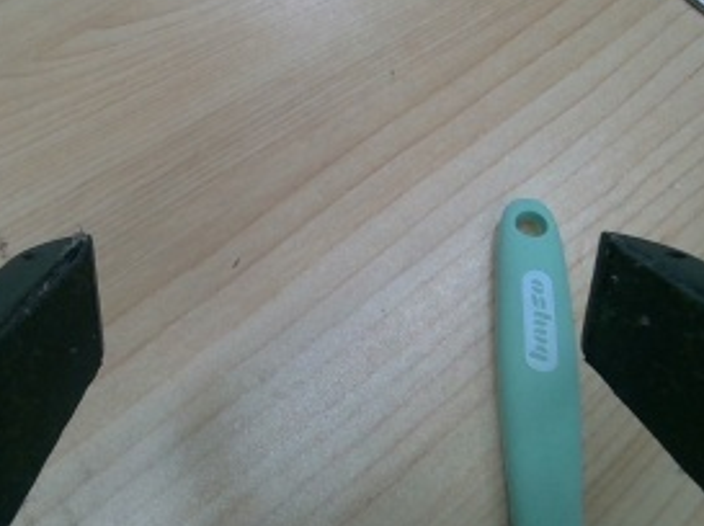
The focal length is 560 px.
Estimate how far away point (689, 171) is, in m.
0.153
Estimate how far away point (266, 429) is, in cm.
13.2
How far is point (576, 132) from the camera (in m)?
0.162
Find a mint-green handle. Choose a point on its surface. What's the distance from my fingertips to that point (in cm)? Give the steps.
Where the fingertips would meet: at (332, 259), depth ~ 11.2 cm
Mint-green handle: at (537, 339), depth ~ 12.9 cm
Forward = object depth - fingertip depth = 12.9 - 11.2 = 1.7 cm
Right of the fingertips ~ 4.9 cm
Down from the fingertips ~ 2.0 cm
Straight-line distance = sqrt(forward**2 + right**2 + down**2) = sqrt(1.7**2 + 4.9**2 + 2.0**2) = 5.6 cm
